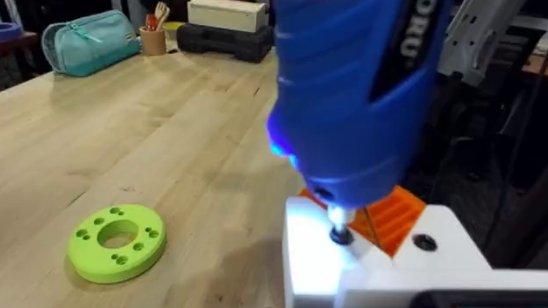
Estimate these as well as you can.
The spot at pixel column 26, row 120 is how far from the camera?
A) 503 millimeters
B) 333 millimeters
A
Is distance camera to the spot at pixel column 223, row 224 smaller than 200 millimeters?
A) Yes
B) No
B
What's the z-distance of the spot at pixel column 65, row 239 from the camera?
A) 155 millimeters
B) 328 millimeters
C) 692 millimeters
B
Need depth of the spot at pixel column 266, row 265 from the camera.
A) 154 millimeters
B) 73 millimeters
C) 35 millimeters
D) 325 millimeters
D
In the actual world, the spot at pixel column 223, row 224 is how far from the spot at pixel column 171, row 118?
A) 414 millimeters
B) 169 millimeters
C) 265 millimeters
C
Camera-to-spot at pixel column 171, row 118 range?
A) 309 millimeters
B) 552 millimeters
C) 1766 millimeters
D) 987 millimeters
B
camera to the spot at pixel column 490, row 166 distance pls
A) 525 millimeters
B) 971 millimeters
C) 3328 millimeters
D) 1798 millimeters
D
